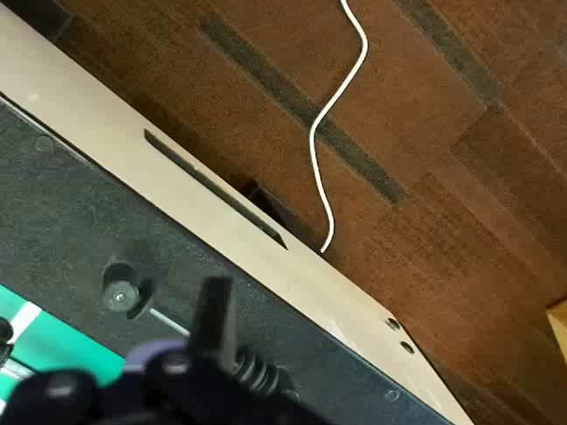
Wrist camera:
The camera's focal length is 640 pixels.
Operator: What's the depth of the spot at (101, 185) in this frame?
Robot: 1.5 ft
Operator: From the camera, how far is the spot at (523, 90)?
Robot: 5.0 ft
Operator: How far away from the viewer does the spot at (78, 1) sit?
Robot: 4.0 ft
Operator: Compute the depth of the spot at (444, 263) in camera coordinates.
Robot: 5.5 ft
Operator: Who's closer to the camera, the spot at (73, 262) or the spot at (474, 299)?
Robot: The spot at (73, 262)
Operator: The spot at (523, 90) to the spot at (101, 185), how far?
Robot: 4.3 ft
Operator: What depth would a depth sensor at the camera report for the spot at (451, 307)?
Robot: 5.6 ft
